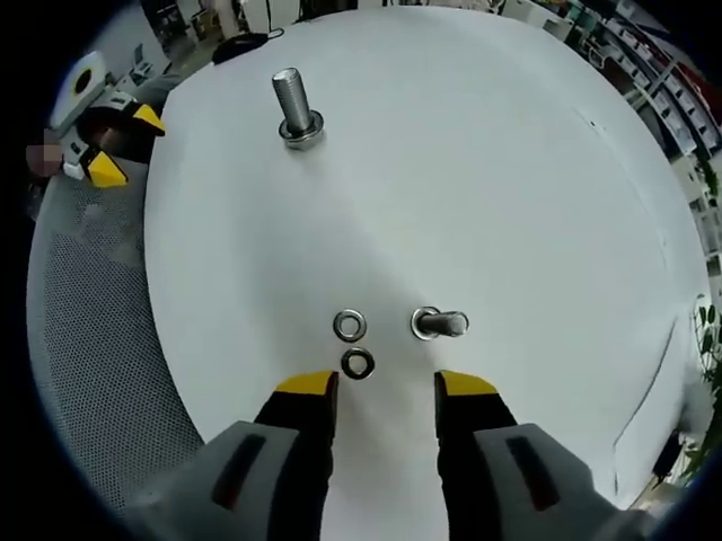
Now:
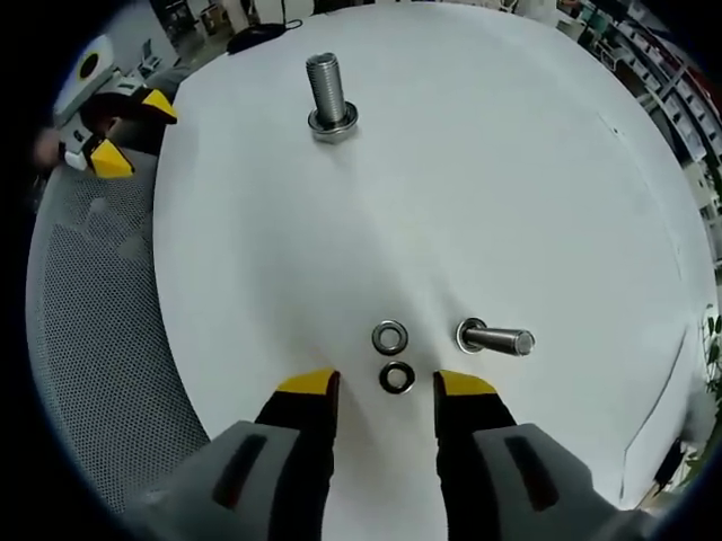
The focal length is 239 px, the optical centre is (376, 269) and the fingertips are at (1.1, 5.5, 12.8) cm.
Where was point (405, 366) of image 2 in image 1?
[365, 352]
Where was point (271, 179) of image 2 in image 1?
[248, 185]
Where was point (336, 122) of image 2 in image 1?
[304, 130]
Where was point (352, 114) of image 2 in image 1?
[318, 122]
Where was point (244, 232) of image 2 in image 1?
[226, 235]
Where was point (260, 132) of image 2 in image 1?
[238, 141]
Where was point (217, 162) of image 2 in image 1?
[201, 170]
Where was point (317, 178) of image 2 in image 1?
[288, 183]
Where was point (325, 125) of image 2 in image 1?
[294, 133]
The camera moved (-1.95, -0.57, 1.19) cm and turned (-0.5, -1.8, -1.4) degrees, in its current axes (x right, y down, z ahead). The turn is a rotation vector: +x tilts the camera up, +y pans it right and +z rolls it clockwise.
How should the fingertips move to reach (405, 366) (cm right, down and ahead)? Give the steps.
In image 1: (365, 352)
Lens distortion: too large to triangulate
Depth by eye ≈ 12.5 cm
Right of the camera ≈ 1.6 cm
Down from the camera ≈ 5.4 cm
Offset = (right, down, depth) − fingertips = (1.6, 5.4, 12.5) − (1.1, 5.5, 12.8) = (0.5, -0.1, -0.3) cm
Is that point where the fingertips would close? yes
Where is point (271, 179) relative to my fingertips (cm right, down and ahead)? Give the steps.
In image 1: (248, 185)
Lens distortion: too large to triangulate
Depth by eye ≈ 15.4 cm
Right of the camera ≈ -7.7 cm
Down from the camera ≈ -6.6 cm
Offset = (right, down, depth) − fingertips = (-7.7, -6.6, 15.4) − (1.1, 5.5, 12.8) = (-8.8, -12.1, 2.6) cm
Is that point where the fingertips would close? no
